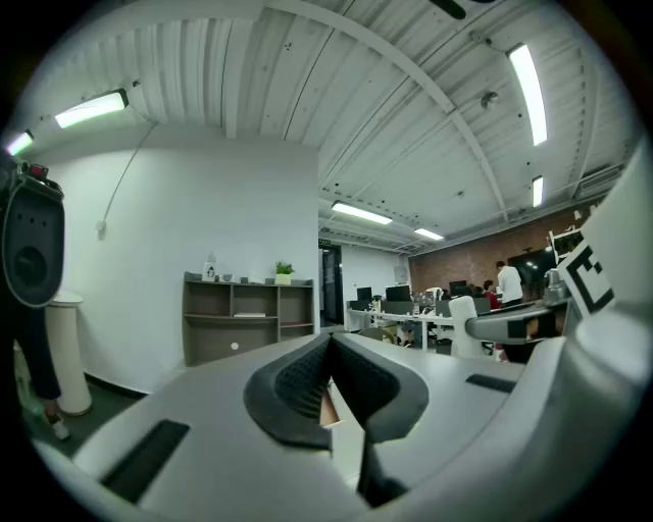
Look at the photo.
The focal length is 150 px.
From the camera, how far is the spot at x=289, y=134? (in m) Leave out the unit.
1.407
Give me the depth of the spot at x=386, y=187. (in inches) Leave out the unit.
91.7
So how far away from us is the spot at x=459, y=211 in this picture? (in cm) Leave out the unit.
283.0
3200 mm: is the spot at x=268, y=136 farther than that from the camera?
no
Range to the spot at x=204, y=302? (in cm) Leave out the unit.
85.8
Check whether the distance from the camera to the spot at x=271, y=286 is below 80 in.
yes
